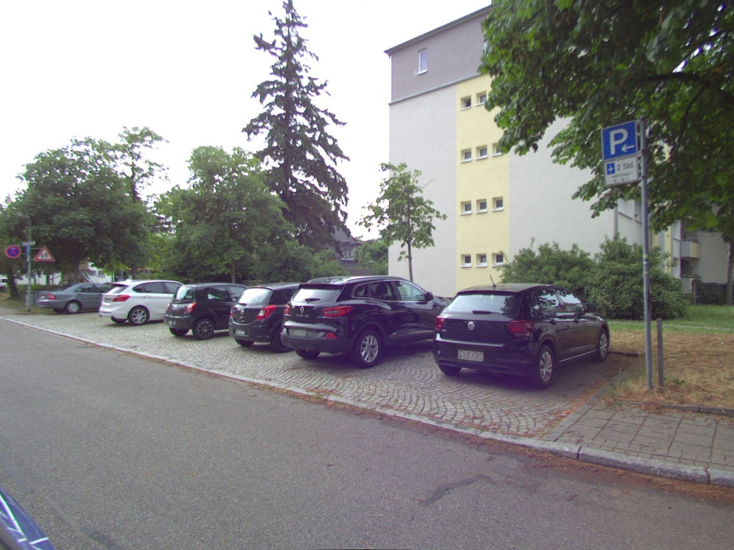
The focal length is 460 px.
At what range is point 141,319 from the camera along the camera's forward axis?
15888 mm

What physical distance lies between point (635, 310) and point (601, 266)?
2500 mm

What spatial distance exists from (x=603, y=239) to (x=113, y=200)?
23.5m

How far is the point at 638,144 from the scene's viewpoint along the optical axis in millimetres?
5726

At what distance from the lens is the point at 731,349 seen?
7.77 m

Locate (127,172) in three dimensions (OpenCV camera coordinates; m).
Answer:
(-18.40, -7.69, 35.01)

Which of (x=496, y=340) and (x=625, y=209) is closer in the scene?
(x=496, y=340)

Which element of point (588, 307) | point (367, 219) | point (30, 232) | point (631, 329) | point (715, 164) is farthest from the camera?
point (30, 232)

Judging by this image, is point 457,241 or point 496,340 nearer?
point 496,340

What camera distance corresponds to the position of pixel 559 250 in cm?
2117

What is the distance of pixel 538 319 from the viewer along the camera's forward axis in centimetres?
610

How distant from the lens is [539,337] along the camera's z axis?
6.14 metres

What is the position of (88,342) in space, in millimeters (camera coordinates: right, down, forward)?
(-7597, 1782, 12465)

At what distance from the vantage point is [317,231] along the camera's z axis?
44.3 m

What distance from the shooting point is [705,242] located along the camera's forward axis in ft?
119

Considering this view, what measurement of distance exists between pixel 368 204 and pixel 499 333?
9.96 metres

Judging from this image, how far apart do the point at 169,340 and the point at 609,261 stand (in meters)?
15.5

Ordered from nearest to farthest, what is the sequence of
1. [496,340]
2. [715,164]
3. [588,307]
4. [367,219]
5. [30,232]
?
[496,340]
[588,307]
[715,164]
[367,219]
[30,232]

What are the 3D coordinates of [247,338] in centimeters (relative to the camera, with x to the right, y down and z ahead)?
(-261, 136, 1001)

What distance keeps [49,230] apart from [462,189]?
20.5 metres

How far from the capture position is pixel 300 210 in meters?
46.2

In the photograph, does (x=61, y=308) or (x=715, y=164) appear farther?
(x=61, y=308)

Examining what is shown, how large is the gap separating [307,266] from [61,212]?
1357 centimetres
